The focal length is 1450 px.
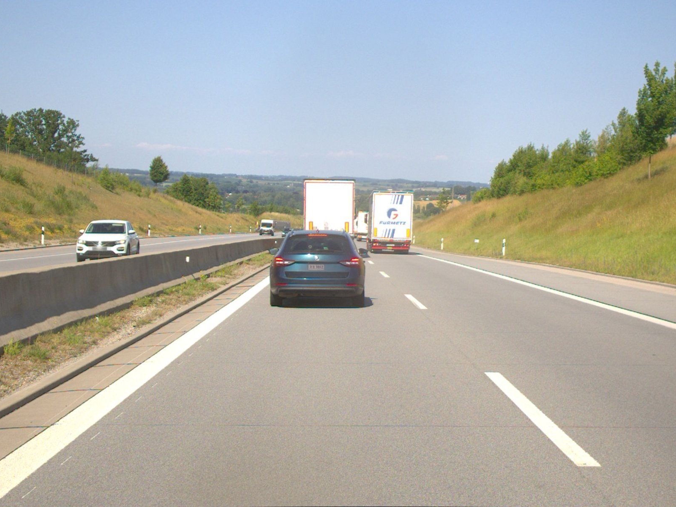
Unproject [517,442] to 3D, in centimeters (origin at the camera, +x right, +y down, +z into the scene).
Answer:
(129, 135, 1039)

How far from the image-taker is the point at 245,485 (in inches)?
336

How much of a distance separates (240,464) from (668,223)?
53248 mm

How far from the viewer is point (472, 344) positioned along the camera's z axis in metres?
18.6

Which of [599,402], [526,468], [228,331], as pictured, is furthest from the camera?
[228,331]

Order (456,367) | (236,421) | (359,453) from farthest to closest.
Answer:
(456,367) → (236,421) → (359,453)

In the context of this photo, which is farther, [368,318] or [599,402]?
[368,318]

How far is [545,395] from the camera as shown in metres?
13.2

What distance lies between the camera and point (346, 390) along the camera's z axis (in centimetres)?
1347

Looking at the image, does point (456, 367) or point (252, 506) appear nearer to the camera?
point (252, 506)

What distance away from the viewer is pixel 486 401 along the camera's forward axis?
500 inches

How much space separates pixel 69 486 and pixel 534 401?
214 inches

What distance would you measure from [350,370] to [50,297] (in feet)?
15.5

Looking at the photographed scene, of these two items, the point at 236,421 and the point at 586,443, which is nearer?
the point at 586,443

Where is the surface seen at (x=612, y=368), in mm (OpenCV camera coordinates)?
(3004, 1253, 15804)

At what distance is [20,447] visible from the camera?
10.1 meters

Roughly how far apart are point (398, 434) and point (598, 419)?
5.87 feet

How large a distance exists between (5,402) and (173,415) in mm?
1678

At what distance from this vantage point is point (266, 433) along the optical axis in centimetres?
1077

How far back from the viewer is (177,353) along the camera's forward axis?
56.2 ft

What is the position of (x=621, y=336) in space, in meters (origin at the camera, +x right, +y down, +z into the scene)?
(3.98, 1.16, 20.30)

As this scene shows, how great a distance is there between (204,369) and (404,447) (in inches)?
222

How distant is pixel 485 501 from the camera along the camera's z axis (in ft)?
26.6
